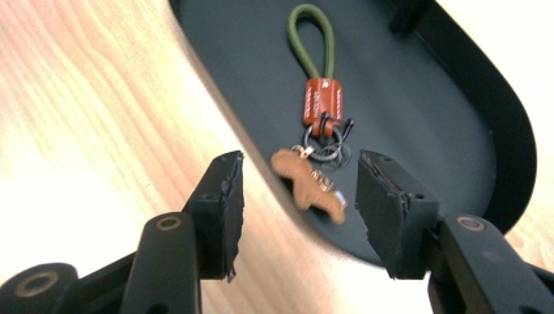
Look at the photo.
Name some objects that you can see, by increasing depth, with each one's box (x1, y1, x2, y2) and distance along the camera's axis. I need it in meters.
keychain with green loop: [287, 4, 342, 137]; 0.197 m
black tray: [171, 0, 536, 264]; 0.204 m

